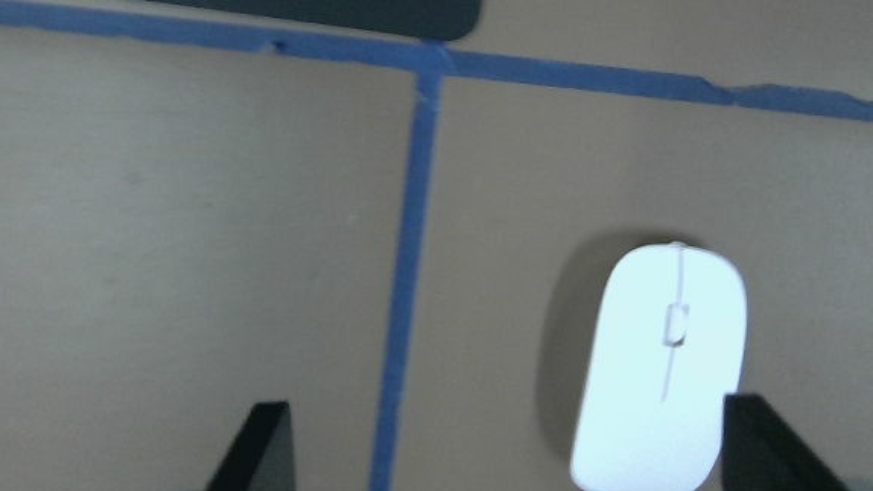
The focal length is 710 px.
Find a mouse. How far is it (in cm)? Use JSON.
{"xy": [671, 324], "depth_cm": 28.5}
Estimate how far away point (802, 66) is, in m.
0.27
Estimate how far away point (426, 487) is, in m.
0.32
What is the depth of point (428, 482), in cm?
31.5
